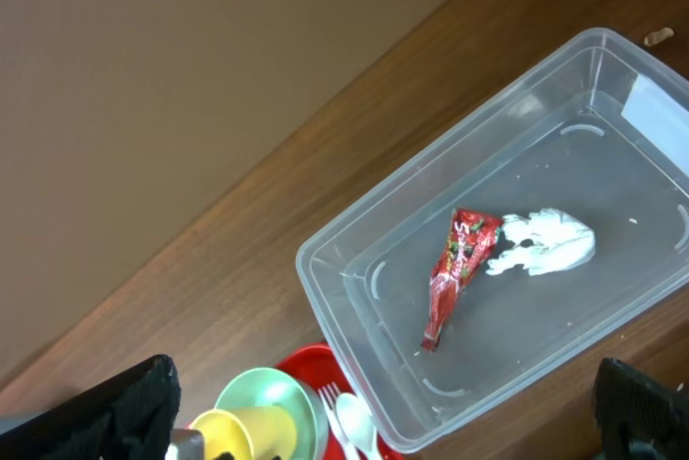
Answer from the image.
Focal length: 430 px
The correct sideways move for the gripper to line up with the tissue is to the right.
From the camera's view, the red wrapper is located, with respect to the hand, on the right.
